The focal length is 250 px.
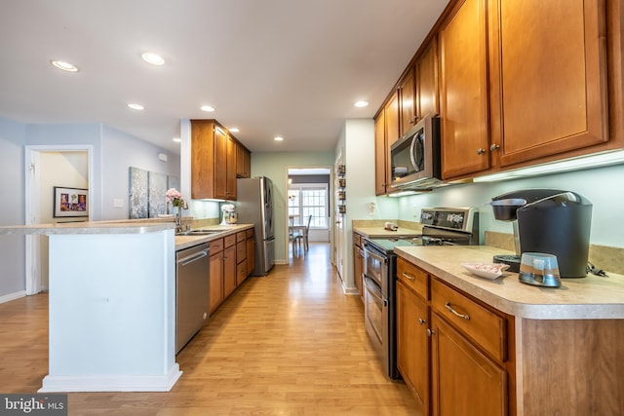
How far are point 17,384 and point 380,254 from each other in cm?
255

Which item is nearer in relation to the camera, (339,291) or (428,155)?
(428,155)

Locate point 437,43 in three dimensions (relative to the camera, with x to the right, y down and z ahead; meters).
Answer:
(0.82, -1.08, 1.65)

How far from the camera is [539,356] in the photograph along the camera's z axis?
69 centimetres

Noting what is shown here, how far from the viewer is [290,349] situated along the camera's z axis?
203 centimetres

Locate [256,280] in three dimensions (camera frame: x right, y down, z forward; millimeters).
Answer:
(-888, 1163, 4043)

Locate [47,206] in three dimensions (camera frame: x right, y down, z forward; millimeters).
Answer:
(-3781, -28, 3582)

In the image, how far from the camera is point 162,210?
4.82 meters

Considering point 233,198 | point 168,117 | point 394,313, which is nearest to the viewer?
point 394,313

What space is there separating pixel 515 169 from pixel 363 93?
181 centimetres

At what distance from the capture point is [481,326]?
82 centimetres

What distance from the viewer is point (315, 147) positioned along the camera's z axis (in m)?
4.88

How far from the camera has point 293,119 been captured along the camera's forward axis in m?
3.31

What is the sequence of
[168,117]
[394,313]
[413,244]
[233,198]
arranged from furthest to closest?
1. [233,198]
2. [168,117]
3. [413,244]
4. [394,313]

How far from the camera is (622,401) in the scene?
2.24 ft

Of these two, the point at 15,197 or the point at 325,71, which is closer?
the point at 325,71

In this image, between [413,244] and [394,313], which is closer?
[394,313]

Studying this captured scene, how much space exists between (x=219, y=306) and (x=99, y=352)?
1365 mm

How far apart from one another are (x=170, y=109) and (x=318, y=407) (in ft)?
10.7

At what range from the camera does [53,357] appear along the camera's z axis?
1.61 metres

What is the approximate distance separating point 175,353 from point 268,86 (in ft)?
7.81

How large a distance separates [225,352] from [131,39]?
7.85ft

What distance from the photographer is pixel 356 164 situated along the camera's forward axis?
332cm
